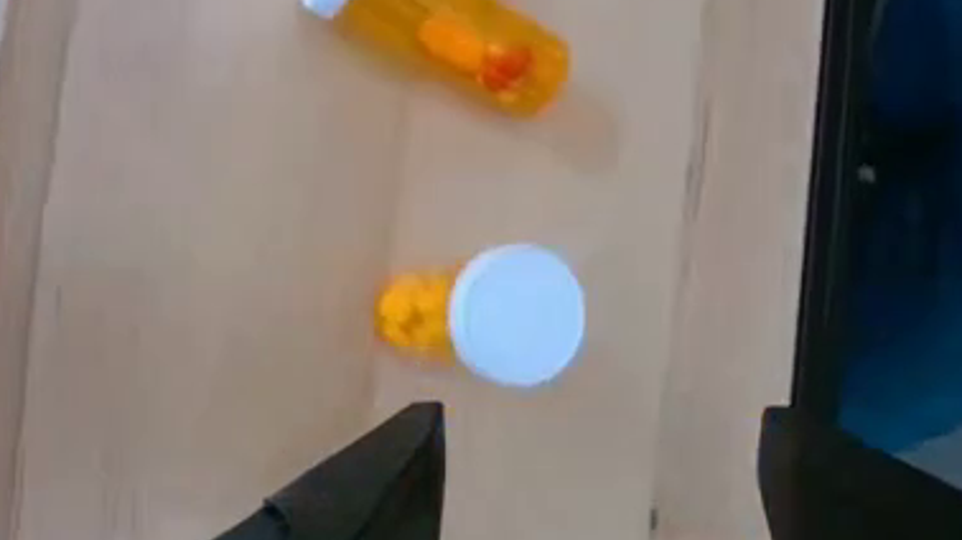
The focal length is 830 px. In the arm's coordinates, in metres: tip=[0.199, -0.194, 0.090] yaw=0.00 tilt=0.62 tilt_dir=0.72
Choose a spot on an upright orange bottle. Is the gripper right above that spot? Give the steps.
Upright orange bottle: at (484, 314)
Going straight down, the gripper lands at: (370, 395)
Error right in the image ≈ 0.004 m
Error up in the image ≈ 0.019 m
Image right, in the arm's axes = (cos(yaw), sin(yaw)) = (cos(0.00), sin(0.00)) = (1.000, 0.000)
Image up, in the arm's axes = (-sin(yaw), cos(yaw)) = (0.000, 1.000)
Move = error right × image right + error up × image up = 0.004 × (1.000, 0.000) + 0.019 × (0.000, 1.000) = (0.004, 0.019) m
Target = tip + move = (0.199, -0.194) + (0.004, 0.019) = (0.203, -0.175) m
Distance to move = √(0.004² + 0.019²) = 0.019 m
Lined up (within 0.02 m)? 0.019 < 0.02, so yes
